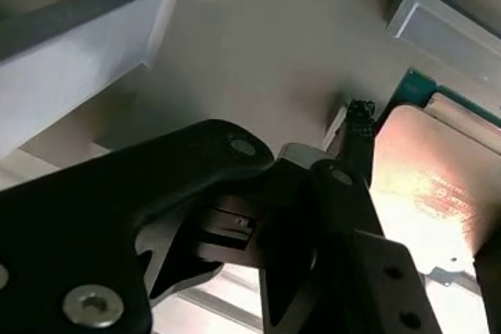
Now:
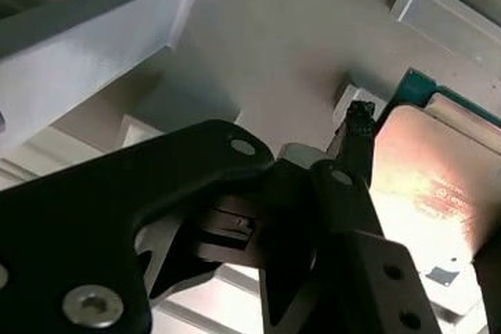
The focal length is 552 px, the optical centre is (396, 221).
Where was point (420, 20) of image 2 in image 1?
[420, 36]
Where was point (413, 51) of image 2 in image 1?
hidden
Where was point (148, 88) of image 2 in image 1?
[124, 108]
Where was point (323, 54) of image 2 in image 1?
[313, 73]
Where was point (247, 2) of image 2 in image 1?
[229, 16]
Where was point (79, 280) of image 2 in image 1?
on the gripper
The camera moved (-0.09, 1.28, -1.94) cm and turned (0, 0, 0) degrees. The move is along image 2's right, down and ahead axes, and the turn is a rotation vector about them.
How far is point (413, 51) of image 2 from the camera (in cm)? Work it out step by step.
In image 1: hidden, so can't triangulate
Depth ≈ 21.8 cm
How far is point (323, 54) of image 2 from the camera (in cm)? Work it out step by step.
In image 1: (313, 73)
Lens distortion: small
Without the rotation = (313, 73) rotated by (0, 0, 0) degrees = (313, 73)
Shift in y = 73 - 54 = 19 px
Pixels from centre = 73 - 221 = -148 px
Depth = (focal length · move down - pixels from centre · move ahead) / shift = (552 · 1.28 - (-148) · (-1.94)) / 19 = (706.56 - 287.12) / 19 = 419.44 / 19 = 22.1 cm
